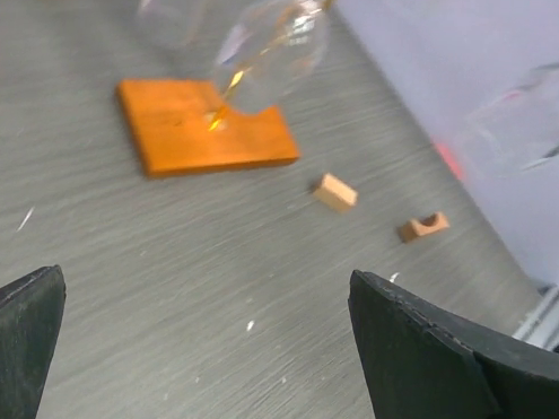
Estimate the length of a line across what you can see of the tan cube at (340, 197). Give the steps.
Actual span ~ 5.4 cm
Opposite edges: (318, 183), (353, 206)
Span in pixels = sqrt((353 - 318)**2 + (206 - 183)**2) = 42 px
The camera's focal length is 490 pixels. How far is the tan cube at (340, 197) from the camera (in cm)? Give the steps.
Distance = focal length * actual span / span in pixels = 490 * 5.4 / 42 = 63.0 cm
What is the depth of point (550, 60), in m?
0.695
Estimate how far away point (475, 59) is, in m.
0.766
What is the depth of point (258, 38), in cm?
35.8
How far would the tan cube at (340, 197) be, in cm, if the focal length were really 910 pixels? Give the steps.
Distance = focal length * actual span / span in pixels = 910 * 5.4 / 42 = 117.0 cm
